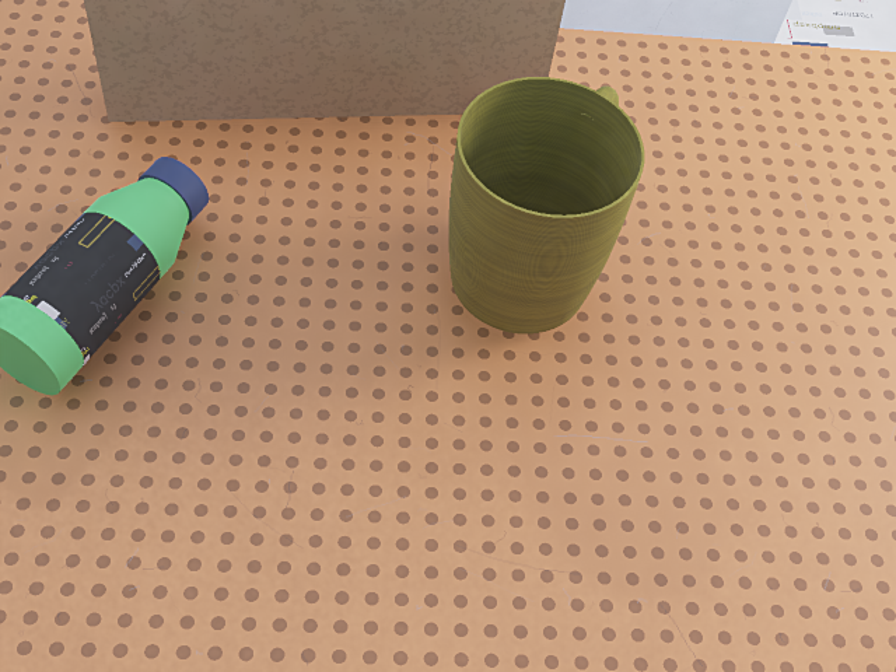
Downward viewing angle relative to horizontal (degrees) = 56
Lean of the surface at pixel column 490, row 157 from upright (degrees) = 3
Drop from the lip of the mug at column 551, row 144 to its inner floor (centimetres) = 8.7
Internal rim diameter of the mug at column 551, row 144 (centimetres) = 7.5
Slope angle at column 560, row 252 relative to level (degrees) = 89
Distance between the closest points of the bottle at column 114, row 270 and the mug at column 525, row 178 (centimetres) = 11.0
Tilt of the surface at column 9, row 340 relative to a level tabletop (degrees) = 89
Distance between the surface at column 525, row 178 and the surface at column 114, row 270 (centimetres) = 19.1
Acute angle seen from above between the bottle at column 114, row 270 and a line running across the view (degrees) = 61
